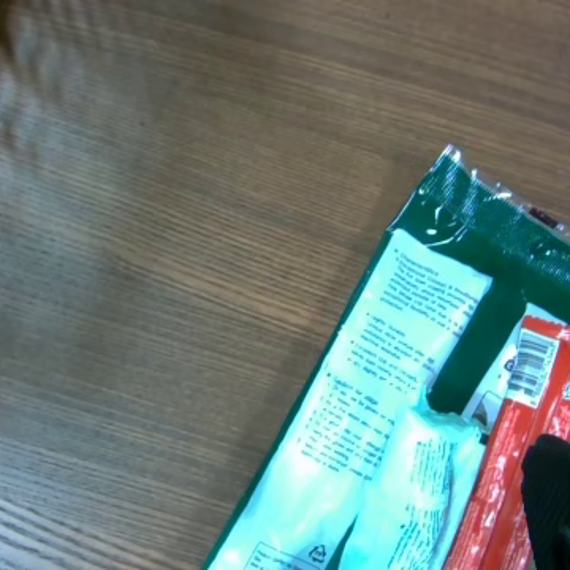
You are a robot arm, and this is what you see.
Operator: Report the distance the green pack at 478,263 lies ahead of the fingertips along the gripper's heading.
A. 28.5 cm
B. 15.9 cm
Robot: B. 15.9 cm
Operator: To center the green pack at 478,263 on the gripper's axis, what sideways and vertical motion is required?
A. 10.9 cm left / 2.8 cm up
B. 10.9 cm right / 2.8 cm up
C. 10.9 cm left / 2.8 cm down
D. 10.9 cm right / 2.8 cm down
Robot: D. 10.9 cm right / 2.8 cm down
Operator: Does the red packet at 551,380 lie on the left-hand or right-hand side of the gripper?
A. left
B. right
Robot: B. right
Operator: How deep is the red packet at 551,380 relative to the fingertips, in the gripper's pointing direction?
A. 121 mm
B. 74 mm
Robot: A. 121 mm
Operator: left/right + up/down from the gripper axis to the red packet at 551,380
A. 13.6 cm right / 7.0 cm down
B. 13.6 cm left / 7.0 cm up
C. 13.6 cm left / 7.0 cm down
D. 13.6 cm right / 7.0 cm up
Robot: A. 13.6 cm right / 7.0 cm down
